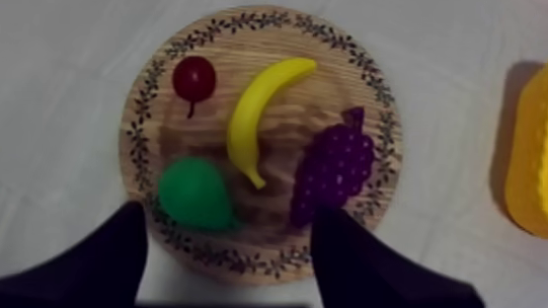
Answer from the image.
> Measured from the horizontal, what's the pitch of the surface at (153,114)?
5 degrees
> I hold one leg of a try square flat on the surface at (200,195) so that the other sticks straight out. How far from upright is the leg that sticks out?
21 degrees
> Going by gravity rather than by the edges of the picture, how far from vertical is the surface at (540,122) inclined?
5 degrees
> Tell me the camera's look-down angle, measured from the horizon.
81 degrees
